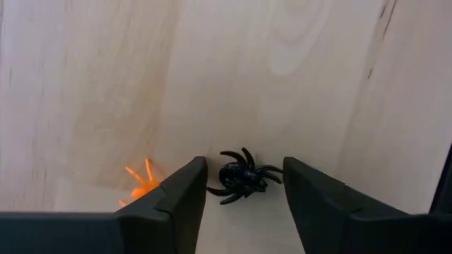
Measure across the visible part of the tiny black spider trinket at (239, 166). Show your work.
Physical size ~ 2.3 cm
Edge pixels: (234, 151), (249, 195)
Apparent size = sqrt((249 - 234)**2 + (195 - 151)**2) = 46 px
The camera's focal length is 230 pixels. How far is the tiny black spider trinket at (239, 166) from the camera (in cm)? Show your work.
Depth = focal length * physical size / apparent size = 230 * 2.3 / 46 = 11.5 cm
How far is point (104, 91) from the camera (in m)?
0.103
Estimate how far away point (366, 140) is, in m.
0.109
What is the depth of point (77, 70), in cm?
10.1
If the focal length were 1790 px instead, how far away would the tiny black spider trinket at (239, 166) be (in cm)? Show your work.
Depth = focal length * physical size / apparent size = 1790 * 2.3 / 46 = 89.5 cm
